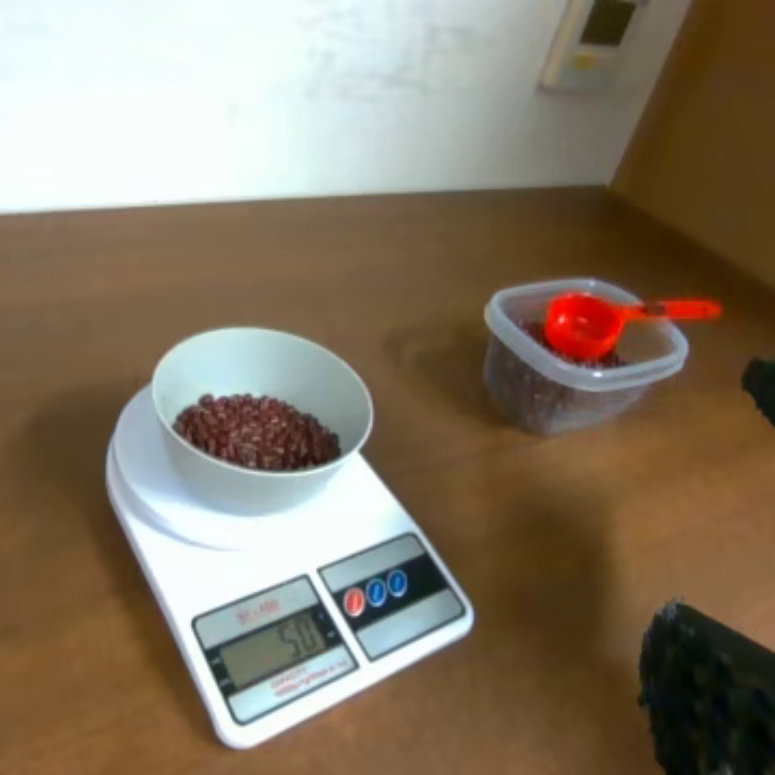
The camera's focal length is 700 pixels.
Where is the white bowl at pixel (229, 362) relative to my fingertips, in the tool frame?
6.0 cm to the left / 9.9 cm down / 31.6 cm forward
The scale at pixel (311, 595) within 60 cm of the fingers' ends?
yes
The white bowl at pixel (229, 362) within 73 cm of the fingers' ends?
yes
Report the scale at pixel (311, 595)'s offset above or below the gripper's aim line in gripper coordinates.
18.1 cm down
